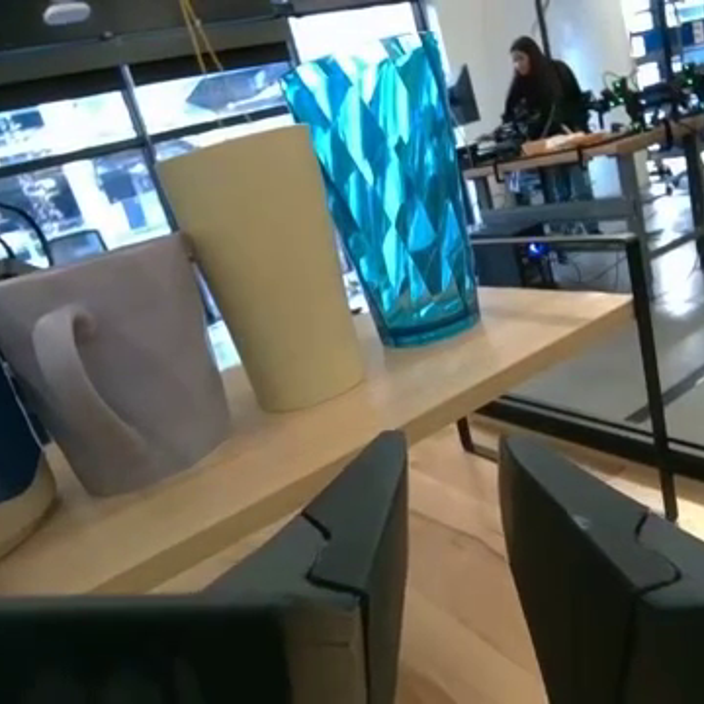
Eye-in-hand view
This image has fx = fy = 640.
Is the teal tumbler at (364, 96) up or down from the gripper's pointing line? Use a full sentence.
To aim directly at the teal tumbler at (364, 96), the end effector must shift, in its own frame, up.

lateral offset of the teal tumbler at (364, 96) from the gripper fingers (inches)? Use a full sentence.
To be in line with the teal tumbler at (364, 96), the fingertips should slide 1.3 inches left.

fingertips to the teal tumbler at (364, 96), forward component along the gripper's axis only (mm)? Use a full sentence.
The forward offset of the teal tumbler at (364, 96) from the gripper's fingertips along the gripper's pointing direction is 244 millimeters.

